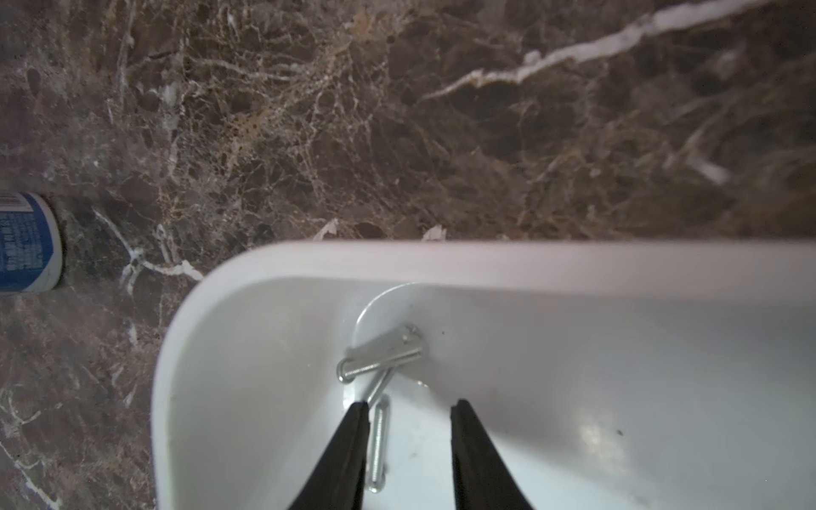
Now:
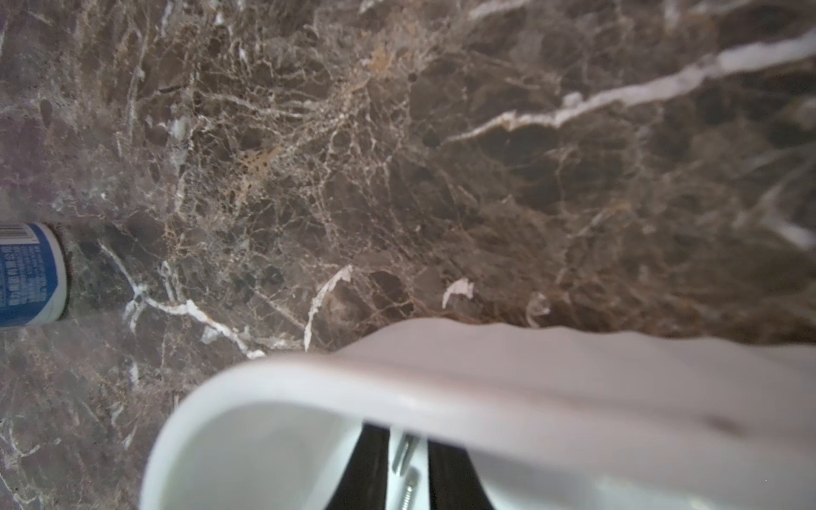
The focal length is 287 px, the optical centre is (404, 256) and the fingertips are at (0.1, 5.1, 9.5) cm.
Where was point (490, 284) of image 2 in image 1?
[461, 229]
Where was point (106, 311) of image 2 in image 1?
[103, 277]
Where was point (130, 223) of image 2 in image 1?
[124, 189]
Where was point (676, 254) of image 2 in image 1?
[617, 194]
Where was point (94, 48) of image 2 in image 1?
[82, 15]
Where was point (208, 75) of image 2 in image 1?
[197, 41]
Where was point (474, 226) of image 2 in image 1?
[446, 176]
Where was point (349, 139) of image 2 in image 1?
[333, 99]
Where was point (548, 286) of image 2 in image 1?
[511, 228]
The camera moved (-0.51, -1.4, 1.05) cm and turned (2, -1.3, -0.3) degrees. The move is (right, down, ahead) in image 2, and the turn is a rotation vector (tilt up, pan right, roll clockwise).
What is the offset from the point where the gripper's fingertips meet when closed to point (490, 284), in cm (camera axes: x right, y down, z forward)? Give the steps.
In image 1: (461, 229)
Lens distortion: small, but non-square pixels can throw off triangulation
Estimated depth ~ 9.4 cm
Right of the camera = (x - centre x) * depth / focal length = (490 - 404) * 9.4 / 287 = 2.8 cm
Down from the camera = (y - centre y) * depth / focal length = (284 - 256) * 9.4 / 287 = 0.9 cm
Offset = (right, down, depth) - fingertips = (2.8, 0.9, 9.4) - (0.1, 5.1, 9.5) = (2.7, -4.2, -0.1) cm
Would the fingertips close on that exact spot? no
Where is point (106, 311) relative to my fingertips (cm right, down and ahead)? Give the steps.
In image 1: (103, 277)
Lens distortion: small, but non-square pixels can throw off triangulation
Estimated depth ~ 17.7 cm
Right of the camera ~ -18.4 cm
Down from the camera ~ 3.2 cm
Offset = (right, down, depth) - fingertips = (-18.4, 3.2, 17.7) - (0.1, 5.1, 9.5) = (-18.5, -1.9, 8.2) cm
Would the fingertips close on that exact spot? no
